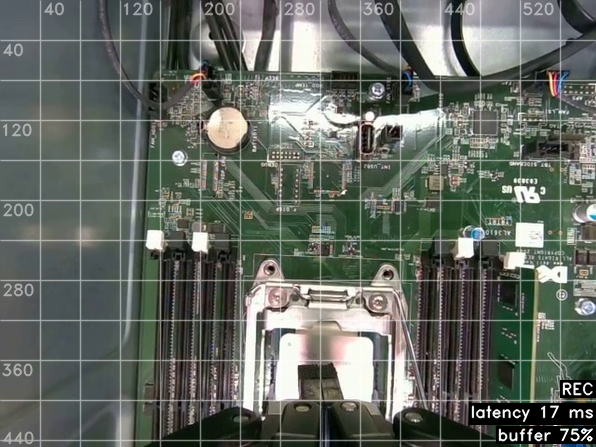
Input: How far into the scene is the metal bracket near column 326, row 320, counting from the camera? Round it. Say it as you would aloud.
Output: seventeen centimetres
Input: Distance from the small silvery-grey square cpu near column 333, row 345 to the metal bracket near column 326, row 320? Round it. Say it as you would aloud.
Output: one centimetre
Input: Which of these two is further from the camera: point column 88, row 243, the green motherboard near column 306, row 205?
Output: the green motherboard near column 306, row 205
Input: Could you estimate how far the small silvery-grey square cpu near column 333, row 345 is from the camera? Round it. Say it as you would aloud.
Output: seventeen centimetres
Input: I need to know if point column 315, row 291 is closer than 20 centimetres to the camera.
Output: yes
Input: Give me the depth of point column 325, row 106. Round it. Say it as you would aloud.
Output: eighteen centimetres
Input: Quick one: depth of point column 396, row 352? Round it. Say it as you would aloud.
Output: seventeen centimetres
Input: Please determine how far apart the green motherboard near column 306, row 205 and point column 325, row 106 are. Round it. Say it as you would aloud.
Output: five centimetres
